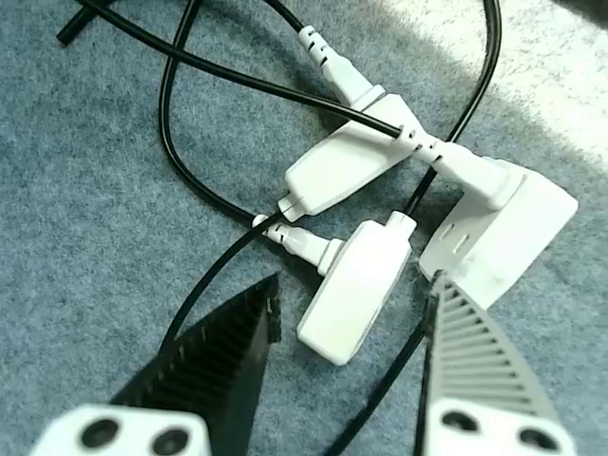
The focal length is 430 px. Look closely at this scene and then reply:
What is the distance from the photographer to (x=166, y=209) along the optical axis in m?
0.18

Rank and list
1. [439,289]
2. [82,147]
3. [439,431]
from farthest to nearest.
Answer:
[82,147]
[439,289]
[439,431]

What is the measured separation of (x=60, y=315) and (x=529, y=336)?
187 mm

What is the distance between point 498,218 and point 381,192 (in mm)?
47

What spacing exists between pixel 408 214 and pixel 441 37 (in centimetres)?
6.9

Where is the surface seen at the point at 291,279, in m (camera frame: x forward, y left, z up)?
(0.169, 0.005, -0.020)

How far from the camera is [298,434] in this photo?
0.17m

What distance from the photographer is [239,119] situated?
17.1 centimetres

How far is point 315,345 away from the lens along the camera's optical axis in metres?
0.14

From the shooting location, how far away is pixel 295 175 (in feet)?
0.46

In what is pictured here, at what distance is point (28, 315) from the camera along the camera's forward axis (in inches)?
7.23

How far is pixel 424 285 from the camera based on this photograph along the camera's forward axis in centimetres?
16.2

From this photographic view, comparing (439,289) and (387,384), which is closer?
(439,289)

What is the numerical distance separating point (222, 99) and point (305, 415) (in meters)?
0.13

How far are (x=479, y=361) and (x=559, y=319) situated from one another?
86 mm

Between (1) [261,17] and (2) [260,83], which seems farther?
(1) [261,17]

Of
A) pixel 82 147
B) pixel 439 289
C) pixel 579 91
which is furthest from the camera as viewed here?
pixel 82 147

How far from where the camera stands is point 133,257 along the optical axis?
17.8 cm

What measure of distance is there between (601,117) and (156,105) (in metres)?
0.17

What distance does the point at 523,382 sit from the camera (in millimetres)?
85

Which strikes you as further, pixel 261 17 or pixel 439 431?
pixel 261 17

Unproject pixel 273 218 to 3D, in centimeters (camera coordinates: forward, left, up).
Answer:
(15.4, 1.1, 0.4)

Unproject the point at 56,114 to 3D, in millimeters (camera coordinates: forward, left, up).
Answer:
(180, 103, 48)
